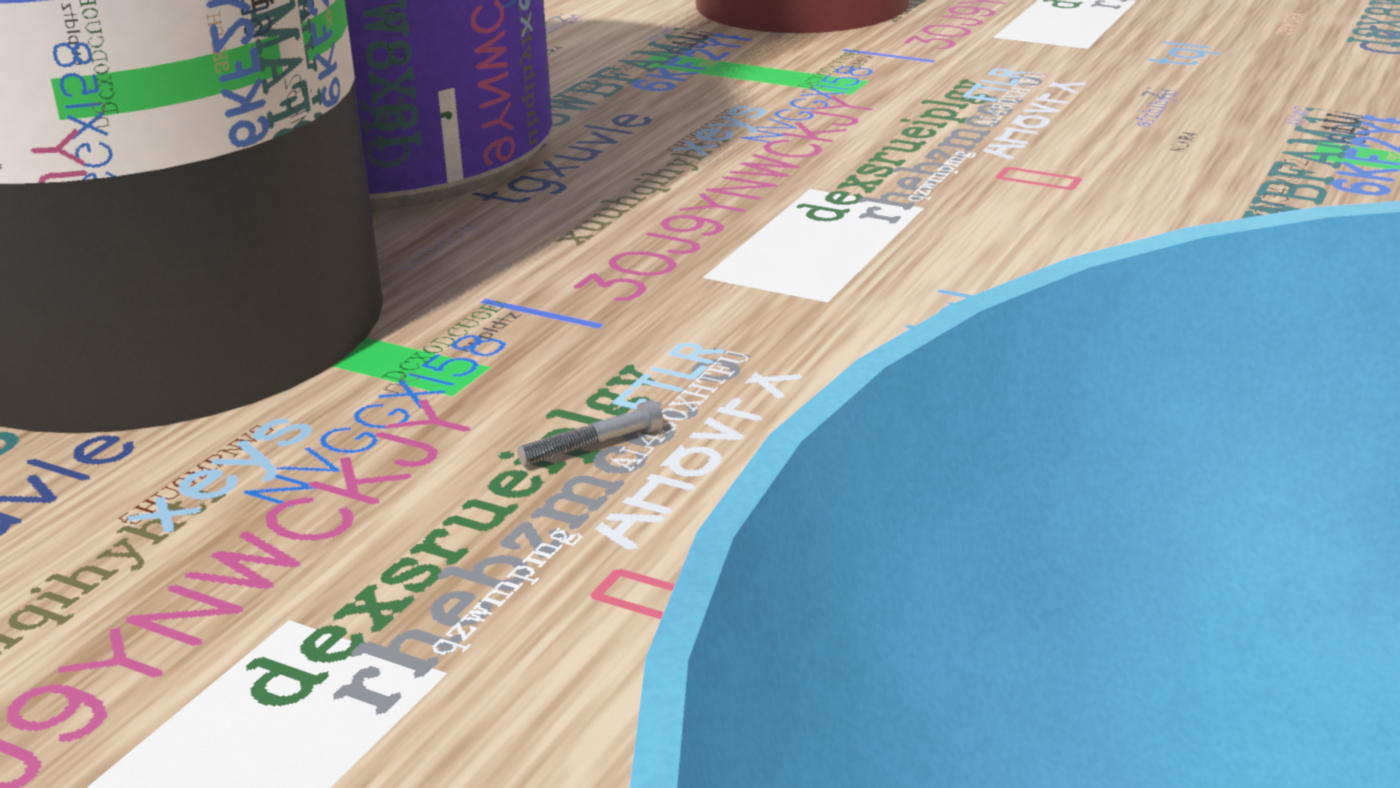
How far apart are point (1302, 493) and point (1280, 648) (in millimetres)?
18

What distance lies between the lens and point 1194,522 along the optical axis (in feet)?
0.565

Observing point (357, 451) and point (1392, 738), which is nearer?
point (1392, 738)

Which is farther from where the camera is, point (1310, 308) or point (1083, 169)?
point (1083, 169)

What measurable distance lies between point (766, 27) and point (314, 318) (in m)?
0.197

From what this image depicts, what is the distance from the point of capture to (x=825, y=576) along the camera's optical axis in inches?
5.49

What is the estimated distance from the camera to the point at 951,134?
350 mm

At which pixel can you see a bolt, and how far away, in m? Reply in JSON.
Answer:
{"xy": [594, 433], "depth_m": 0.237}

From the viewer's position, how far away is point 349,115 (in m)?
0.260

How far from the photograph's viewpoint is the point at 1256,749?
6.45 inches

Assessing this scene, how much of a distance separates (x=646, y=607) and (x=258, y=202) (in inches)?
3.48

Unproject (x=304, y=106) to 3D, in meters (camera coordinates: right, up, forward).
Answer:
(-0.059, 0.043, 0.245)

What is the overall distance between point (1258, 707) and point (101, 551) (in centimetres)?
14.6

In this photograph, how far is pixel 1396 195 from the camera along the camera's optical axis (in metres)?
0.315

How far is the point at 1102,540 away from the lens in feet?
0.547

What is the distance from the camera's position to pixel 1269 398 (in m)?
0.178

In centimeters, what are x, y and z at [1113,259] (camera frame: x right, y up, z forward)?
(4.3, 1.4, 17.1)

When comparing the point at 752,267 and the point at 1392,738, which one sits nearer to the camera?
the point at 1392,738
